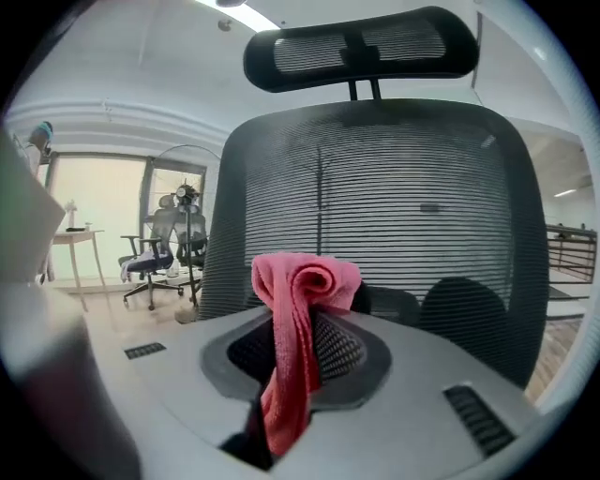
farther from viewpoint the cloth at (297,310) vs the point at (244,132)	the point at (244,132)
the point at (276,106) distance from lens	207 cm
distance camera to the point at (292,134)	20 cm
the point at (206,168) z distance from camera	189 cm
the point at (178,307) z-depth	101 cm
